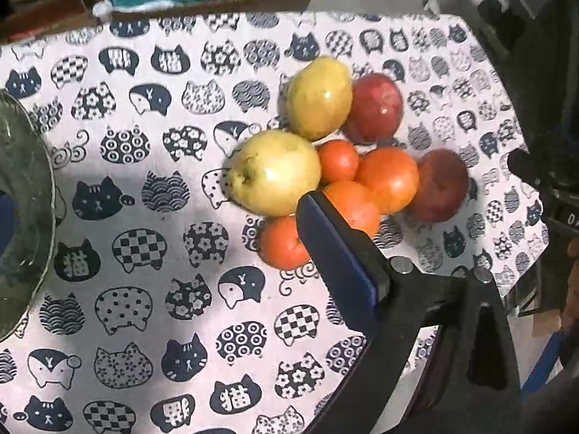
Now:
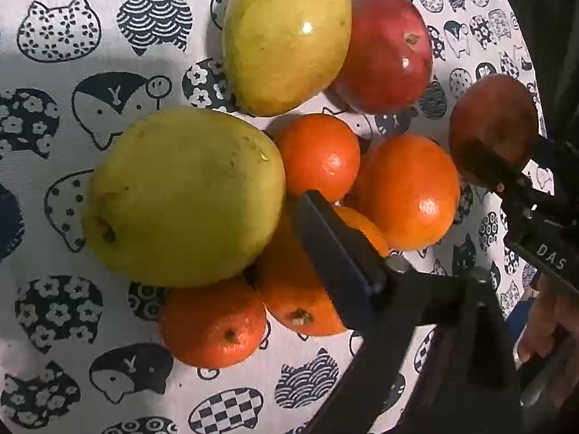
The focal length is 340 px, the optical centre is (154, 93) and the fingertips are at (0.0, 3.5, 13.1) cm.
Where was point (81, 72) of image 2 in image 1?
[216, 119]
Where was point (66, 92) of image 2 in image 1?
[210, 129]
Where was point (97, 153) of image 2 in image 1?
[226, 160]
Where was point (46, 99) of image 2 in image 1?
[200, 132]
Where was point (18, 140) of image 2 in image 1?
[186, 150]
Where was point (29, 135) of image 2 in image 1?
[192, 149]
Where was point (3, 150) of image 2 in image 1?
[179, 154]
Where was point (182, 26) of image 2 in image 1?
[265, 98]
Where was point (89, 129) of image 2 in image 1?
[222, 147]
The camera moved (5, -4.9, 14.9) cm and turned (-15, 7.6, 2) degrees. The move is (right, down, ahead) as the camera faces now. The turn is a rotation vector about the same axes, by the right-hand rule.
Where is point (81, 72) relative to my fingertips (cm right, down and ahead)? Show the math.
Same point in image 1: (216, 119)
Lens distortion: small
With the camera's turn undone = (216, 119) rotated by (15, -7.6, -2) degrees = (170, 28)
Parallax in x = 170 - 81 = 89 px
Pixels from centre = 170 - 154 = 16 px
Depth = (focal length * move right - pixels from centre * move ahead) / parallax = (340 * 5 - 16 * 14.9) / 89 = (1700 - 238.4) / 89 = 1461.6 / 89 = 16.4 cm
Right of the camera = (x - centre x) * depth / focal length = (81 - 154) * 16.4 / 340 = -3.5 cm
Down from the camera = (y - centre y) * depth / focal length = (72 - 93) * 16.4 / 340 = -1.0 cm
From the fingertips = (right, down, depth) - fingertips = (-3.5, -1.0, 16.4) - (0.0, 3.5, 13.1) = (-3.5, -4.5, 3.3) cm
Is that point where the fingertips would close? no
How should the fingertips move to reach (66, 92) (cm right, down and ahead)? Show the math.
Same point in image 1: (210, 129)
Lens distortion: small
With the camera's turn undone = (210, 129) rotated by (15, -7.6, -2) degrees = (164, 38)
Parallax in x = 164 - 66 = 98 px
Pixels from centre = 164 - 154 = 10 px
Depth = (focal length * move right - pixels from centre * move ahead) / parallax = (340 * 5 - 10 * 14.9) / 98 = (1700 - 149) / 98 = 1551 / 98 = 15.8 cm
Right of the camera = (x - centre x) * depth / focal length = (66 - 154) * 15.8 / 340 = -4.1 cm
Down from the camera = (y - centre y) * depth / focal length = (92 - 93) * 15.8 / 340 = 0.0 cm
From the fingertips = (right, down, depth) - fingertips = (-4.1, 0.0, 15.8) - (0.0, 3.5, 13.1) = (-4.1, -3.5, 2.7) cm
Is that point where the fingertips would close? no
